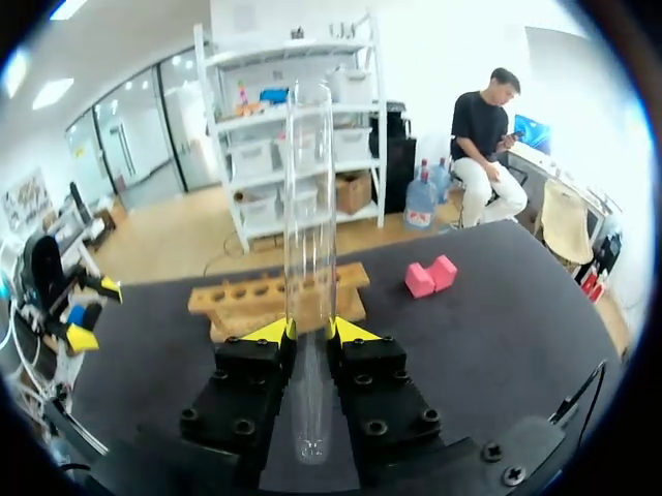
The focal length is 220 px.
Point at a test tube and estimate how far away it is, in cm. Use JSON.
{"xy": [308, 200], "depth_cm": 10.1}
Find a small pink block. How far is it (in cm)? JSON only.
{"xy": [419, 281], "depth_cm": 31.1}
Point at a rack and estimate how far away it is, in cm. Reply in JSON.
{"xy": [253, 64], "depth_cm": 127.8}
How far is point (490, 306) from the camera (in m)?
0.28
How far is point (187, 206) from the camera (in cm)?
264.0
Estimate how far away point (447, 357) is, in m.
0.23
